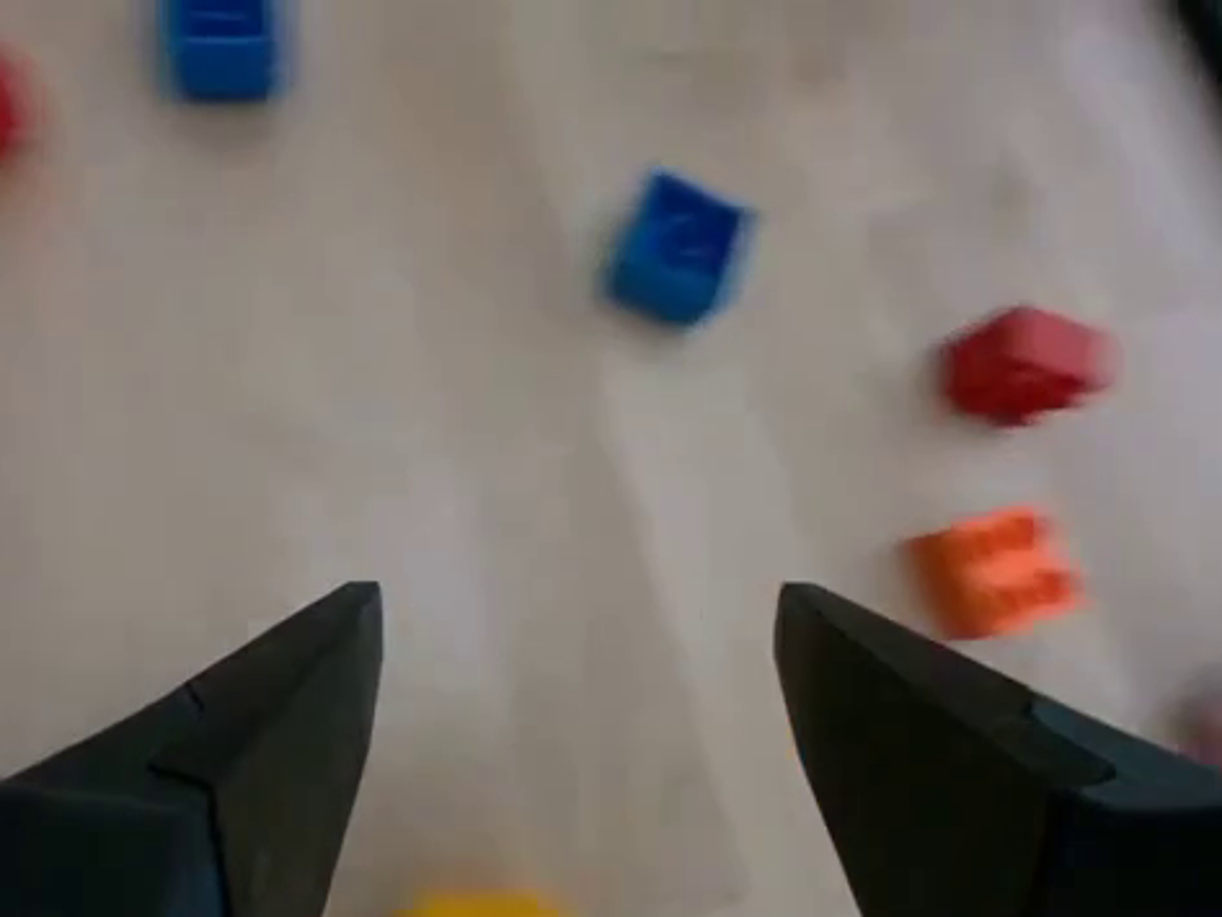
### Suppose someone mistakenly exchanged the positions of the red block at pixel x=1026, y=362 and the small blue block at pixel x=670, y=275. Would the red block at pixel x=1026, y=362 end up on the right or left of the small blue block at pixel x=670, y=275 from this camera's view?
left

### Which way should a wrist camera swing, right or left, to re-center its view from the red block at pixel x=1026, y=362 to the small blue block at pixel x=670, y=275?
left

